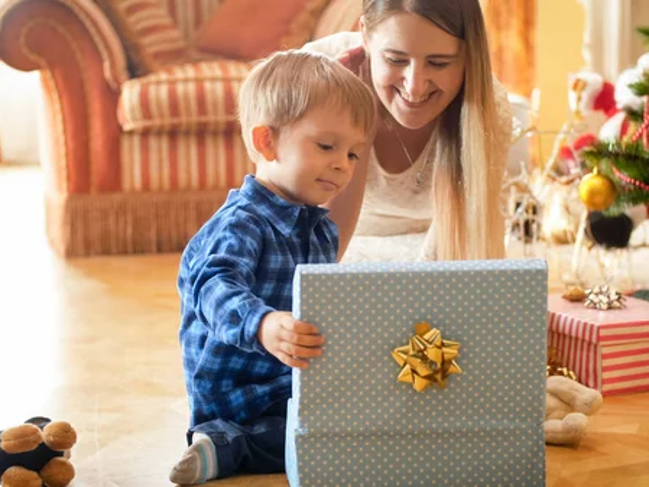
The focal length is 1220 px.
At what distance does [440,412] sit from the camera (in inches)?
55.6

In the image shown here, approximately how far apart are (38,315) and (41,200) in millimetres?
2340

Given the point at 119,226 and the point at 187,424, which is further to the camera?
the point at 119,226

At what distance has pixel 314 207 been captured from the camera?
5.56ft

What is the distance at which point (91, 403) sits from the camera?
200cm

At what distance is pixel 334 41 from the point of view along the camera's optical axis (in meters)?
2.49

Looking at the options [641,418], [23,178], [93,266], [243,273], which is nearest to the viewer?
[243,273]

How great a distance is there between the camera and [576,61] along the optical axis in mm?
4957

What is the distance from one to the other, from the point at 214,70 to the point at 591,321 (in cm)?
194

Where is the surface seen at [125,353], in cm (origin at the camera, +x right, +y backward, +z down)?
(-38, -236, 21)

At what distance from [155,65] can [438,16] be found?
2033mm

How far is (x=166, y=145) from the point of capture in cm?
365

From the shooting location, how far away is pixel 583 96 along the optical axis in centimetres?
302

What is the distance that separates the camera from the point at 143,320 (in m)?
2.68

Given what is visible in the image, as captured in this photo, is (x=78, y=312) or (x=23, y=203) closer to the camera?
(x=78, y=312)

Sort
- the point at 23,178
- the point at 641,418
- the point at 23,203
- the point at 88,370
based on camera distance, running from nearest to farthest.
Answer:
1. the point at 641,418
2. the point at 88,370
3. the point at 23,203
4. the point at 23,178

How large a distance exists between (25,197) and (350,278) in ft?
13.0

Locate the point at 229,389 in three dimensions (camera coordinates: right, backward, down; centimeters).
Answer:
(-13, -166, 20)

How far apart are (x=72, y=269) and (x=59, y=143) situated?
451 millimetres

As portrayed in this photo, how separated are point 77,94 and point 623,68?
2090mm

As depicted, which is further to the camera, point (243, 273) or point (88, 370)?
point (88, 370)

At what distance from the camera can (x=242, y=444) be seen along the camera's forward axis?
1.63 m

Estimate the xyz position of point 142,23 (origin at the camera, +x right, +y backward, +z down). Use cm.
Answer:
(-56, -381, -68)
